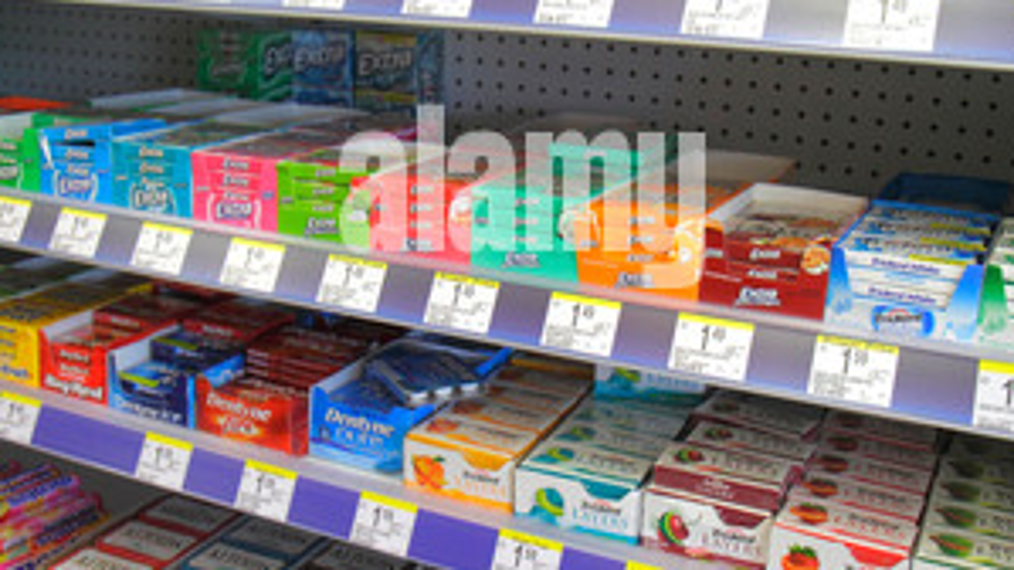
Where along the depth axis is the surface at (581, 327), counting from the camera? [centimeters] Tell me briefly. Its depth is about 84.5 cm.
Where along the depth axis is the candy box located at (842, 551), counting from the camera? [centimeters] Tell me briefly. Its depth is about 81.4 cm.
Where along the depth axis is the surface at (178, 374), counting from the camera? [centimeters] Tell me briefly. Its depth is about 103.9 cm.
Where along the depth axis is the surface at (320, 59), counting from the camera? [centimeters] Tell me briefly. Its depth is about 120.2 cm.
